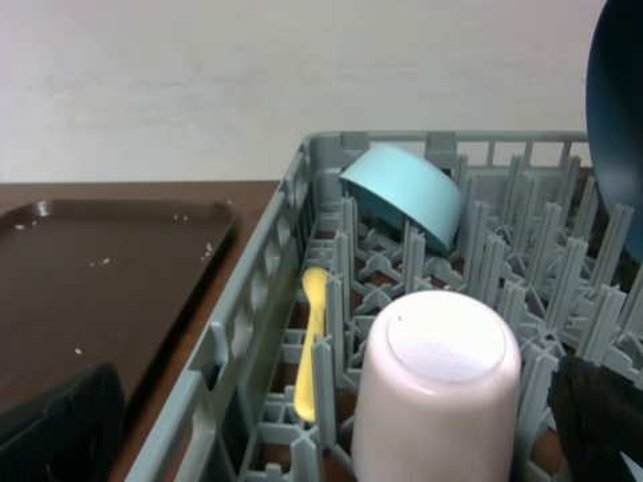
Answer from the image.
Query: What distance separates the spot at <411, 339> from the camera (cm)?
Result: 16.5cm.
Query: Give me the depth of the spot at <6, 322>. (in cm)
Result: 38.2cm.
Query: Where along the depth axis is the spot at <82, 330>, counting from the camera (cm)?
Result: 36.9cm.
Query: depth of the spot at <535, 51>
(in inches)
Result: 20.5in.
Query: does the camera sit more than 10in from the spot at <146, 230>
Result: Yep.
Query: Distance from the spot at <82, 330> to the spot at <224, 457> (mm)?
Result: 216mm.
